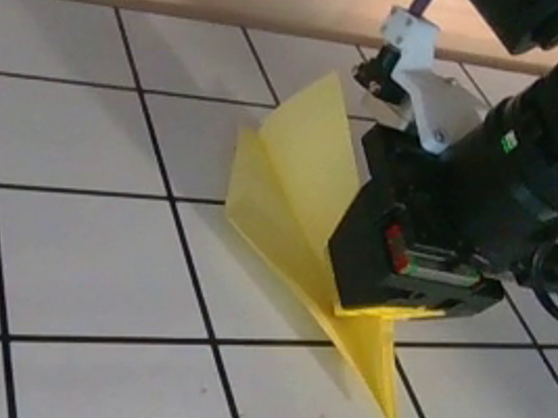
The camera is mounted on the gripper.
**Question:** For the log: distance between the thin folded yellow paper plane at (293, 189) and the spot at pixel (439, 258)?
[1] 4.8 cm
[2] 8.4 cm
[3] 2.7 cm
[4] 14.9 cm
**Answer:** 4

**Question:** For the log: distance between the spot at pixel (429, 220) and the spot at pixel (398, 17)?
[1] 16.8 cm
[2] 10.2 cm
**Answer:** 2

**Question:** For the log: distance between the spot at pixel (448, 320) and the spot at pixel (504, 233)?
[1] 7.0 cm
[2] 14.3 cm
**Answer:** 2

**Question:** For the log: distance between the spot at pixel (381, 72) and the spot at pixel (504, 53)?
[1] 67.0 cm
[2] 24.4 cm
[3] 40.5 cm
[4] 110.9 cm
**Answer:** 3

